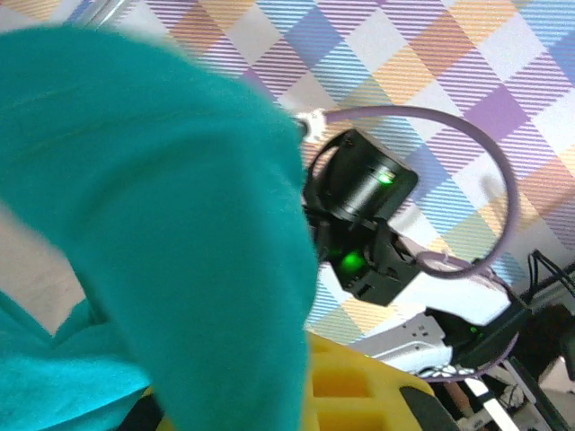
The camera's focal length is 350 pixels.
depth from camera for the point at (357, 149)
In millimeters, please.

Close to 263 millimeters.

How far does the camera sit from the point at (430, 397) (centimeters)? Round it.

About 6 centimeters.

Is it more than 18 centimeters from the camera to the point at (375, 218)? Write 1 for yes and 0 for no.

1

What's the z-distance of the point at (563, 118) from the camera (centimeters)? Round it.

66 centimeters.

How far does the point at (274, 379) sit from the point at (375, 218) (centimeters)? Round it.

Somewhere around 24 centimeters.

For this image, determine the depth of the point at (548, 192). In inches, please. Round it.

It's about 27 inches away.

